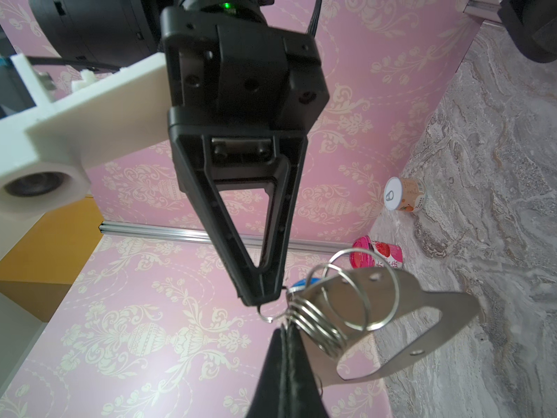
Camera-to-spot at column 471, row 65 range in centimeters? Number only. 41.6
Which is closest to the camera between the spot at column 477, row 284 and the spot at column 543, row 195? spot at column 543, row 195
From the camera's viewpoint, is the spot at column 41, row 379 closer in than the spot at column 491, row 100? Nope
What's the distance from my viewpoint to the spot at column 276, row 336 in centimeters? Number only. 8.6
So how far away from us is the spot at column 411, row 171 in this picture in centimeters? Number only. 57.6
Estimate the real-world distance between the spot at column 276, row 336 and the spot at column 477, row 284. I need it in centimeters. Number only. 44.8
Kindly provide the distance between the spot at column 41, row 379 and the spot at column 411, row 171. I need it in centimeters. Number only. 102.6
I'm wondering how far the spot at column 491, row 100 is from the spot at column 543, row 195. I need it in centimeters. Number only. 17.1
